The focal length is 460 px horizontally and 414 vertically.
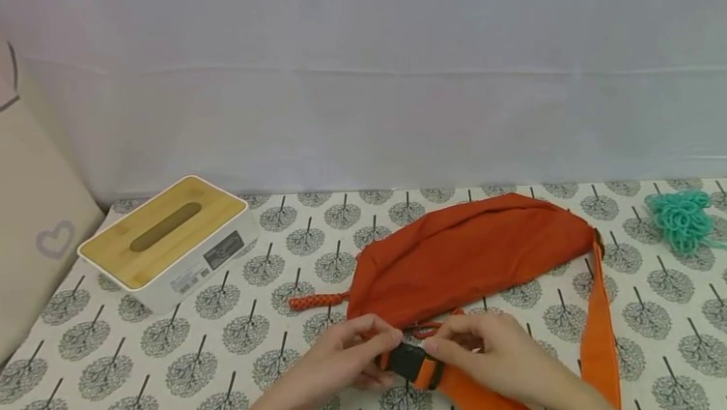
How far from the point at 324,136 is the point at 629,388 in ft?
1.510

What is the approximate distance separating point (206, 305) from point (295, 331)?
0.115m

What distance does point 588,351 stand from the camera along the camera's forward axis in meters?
0.459

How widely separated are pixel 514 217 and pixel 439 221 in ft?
0.306

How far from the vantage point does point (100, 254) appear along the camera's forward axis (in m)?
0.567

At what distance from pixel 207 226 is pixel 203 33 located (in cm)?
24.2

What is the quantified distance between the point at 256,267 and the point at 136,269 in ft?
0.417

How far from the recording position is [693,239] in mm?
510

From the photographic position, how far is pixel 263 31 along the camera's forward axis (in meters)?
0.484

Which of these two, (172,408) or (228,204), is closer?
(172,408)

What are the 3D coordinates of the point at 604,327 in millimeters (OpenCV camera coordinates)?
(251, 141, 462)

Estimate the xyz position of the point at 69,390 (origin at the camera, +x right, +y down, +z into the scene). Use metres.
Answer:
(-0.289, 0.202, 0.526)

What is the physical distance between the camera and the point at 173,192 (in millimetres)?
629

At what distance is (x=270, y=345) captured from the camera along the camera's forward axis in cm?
52.8

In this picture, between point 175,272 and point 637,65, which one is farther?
point 175,272

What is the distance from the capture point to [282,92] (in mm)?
548

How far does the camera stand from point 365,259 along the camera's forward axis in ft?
1.754

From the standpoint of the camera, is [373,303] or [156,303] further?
[156,303]

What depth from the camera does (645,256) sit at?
1.744 ft

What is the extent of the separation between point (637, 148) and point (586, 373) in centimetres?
32.9

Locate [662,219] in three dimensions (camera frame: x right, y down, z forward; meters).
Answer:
(0.367, 0.022, 0.524)
